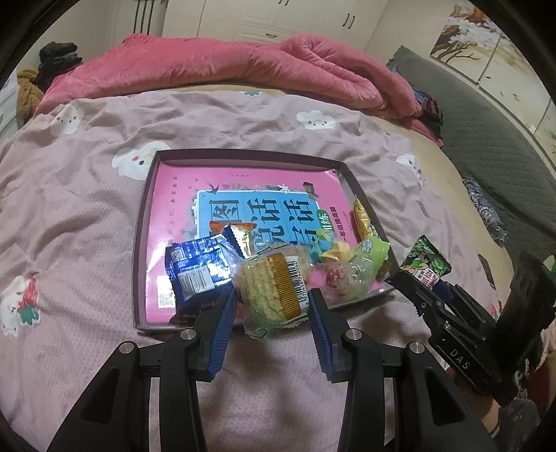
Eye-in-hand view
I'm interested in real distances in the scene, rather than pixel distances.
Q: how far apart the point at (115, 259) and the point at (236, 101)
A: 38.8 cm.
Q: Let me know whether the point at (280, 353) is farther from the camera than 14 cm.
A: Yes.
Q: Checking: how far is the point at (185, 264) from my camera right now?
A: 16.4 cm.
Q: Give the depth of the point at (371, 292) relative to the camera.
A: 22.5 cm.
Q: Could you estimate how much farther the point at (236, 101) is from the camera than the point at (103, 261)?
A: 21.5 cm.
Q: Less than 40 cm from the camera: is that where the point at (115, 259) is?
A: Yes.
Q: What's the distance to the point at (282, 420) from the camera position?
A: 14.8 cm.
